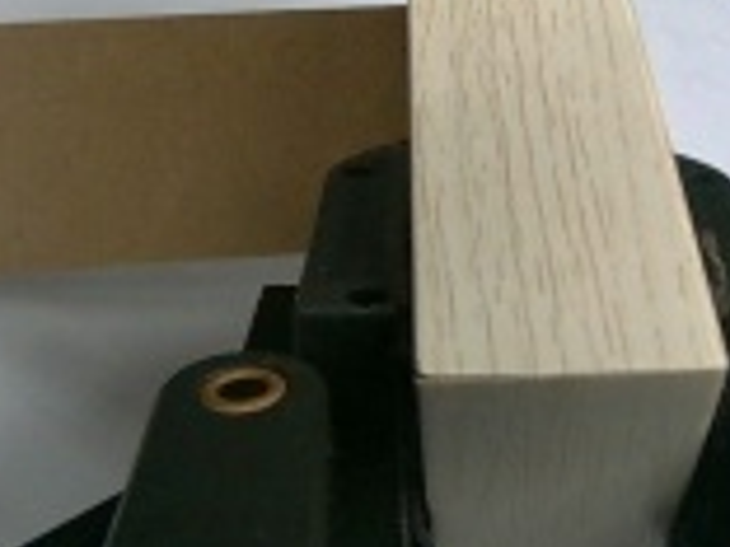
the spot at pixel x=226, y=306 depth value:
28.7 centimetres
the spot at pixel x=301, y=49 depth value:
23.7 centimetres
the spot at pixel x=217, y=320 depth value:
28.4 centimetres
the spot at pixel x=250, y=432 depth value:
6.9 centimetres
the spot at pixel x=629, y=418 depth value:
7.0 centimetres
